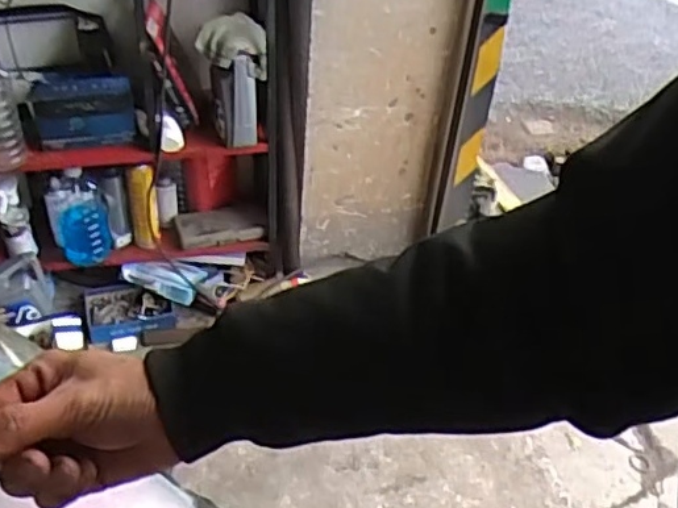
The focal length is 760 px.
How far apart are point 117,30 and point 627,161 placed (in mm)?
1384

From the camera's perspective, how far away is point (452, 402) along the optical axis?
0.41 metres

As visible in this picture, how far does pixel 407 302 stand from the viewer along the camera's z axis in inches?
15.63

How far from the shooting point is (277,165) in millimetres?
1722

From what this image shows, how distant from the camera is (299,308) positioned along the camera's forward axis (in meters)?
0.41

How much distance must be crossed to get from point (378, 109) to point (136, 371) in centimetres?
132.2

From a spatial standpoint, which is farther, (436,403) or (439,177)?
(439,177)

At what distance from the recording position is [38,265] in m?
1.68

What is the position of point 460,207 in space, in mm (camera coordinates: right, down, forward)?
(311, -120, 1948)

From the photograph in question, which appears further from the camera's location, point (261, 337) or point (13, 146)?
point (13, 146)

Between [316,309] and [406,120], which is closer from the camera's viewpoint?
[316,309]

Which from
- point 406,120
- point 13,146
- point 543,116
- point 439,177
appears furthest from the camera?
point 543,116

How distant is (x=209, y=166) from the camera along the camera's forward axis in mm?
1684

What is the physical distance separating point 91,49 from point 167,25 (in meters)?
0.16

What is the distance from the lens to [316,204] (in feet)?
6.00

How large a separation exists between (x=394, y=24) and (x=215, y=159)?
0.49 meters

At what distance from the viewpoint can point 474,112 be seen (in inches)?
66.37

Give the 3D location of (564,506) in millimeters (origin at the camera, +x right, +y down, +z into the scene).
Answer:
(467, 523, 1583)

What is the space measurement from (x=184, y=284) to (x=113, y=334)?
0.660ft

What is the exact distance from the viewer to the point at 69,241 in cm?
172.2

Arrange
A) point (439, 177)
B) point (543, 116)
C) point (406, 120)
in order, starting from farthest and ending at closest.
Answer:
1. point (543, 116)
2. point (439, 177)
3. point (406, 120)

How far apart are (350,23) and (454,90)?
1.111 feet

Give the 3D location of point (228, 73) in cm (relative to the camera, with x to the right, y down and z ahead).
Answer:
(-22.1, -36.2, 151.0)
